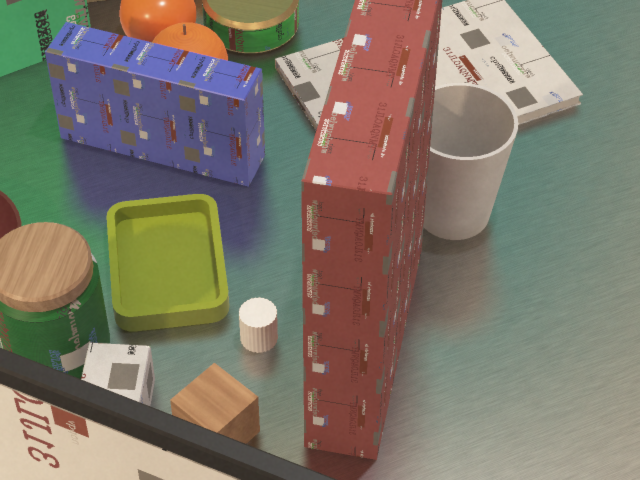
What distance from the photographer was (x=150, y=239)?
3.745 feet

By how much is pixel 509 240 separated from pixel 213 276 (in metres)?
0.23

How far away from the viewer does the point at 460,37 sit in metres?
1.28

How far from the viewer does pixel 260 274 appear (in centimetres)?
112.2

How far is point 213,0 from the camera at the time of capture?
50.38 inches

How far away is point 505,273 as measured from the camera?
1124 mm

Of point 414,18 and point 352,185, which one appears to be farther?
point 414,18

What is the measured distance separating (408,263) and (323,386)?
0.377 ft

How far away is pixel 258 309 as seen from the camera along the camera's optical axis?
1.06m

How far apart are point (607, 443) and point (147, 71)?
0.44 metres

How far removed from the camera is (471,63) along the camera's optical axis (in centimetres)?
126.2

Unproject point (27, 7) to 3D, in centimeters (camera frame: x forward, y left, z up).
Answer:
(123.0, 24.5, 19.4)

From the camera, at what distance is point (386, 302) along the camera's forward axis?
886 millimetres

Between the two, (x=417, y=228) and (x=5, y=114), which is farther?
(x=5, y=114)

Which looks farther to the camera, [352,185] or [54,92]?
[54,92]

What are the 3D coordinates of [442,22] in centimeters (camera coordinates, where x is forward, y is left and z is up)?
(129.7, -10.8, 19.2)

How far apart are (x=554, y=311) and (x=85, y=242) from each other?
0.35 meters
